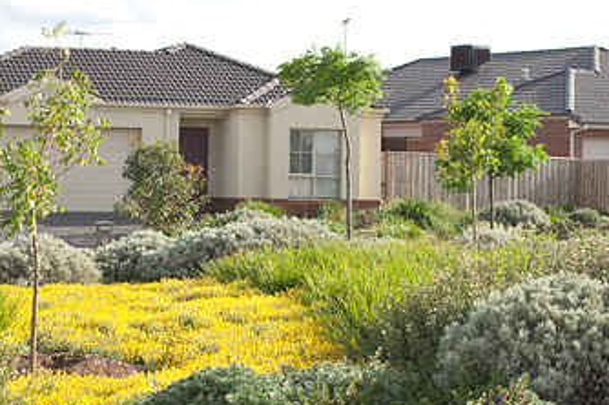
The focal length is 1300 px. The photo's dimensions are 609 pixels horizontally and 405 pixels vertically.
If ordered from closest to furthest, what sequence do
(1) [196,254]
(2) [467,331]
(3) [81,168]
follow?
1. (2) [467,331]
2. (1) [196,254]
3. (3) [81,168]

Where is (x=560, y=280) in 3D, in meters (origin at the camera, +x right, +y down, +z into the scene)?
(1.84, 0.56, 9.51)

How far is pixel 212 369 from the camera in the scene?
28.5ft

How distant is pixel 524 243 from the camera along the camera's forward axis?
1234cm

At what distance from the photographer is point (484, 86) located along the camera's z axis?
146 ft

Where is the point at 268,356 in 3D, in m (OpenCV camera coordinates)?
(-0.30, 1.29, 10.84)

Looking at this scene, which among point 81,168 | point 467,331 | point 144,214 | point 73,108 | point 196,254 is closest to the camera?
point 467,331

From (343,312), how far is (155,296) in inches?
164

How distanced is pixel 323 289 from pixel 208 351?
2.00m

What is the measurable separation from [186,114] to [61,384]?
28436mm

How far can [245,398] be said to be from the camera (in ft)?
26.9

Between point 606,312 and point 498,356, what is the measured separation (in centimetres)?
80

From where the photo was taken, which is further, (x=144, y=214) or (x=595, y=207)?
(x=595, y=207)

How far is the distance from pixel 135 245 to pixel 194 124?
62.9 ft

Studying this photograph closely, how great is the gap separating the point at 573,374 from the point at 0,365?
377 cm

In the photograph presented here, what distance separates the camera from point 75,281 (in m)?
17.4

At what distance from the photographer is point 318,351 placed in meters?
11.0

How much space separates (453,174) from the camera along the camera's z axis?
24775 millimetres

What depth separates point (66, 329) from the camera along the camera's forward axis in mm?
12298

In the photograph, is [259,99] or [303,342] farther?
[259,99]

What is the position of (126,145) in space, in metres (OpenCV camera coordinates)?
(-5.10, -1.65, 36.97)

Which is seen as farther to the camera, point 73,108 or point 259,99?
point 259,99

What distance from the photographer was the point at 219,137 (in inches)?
1504
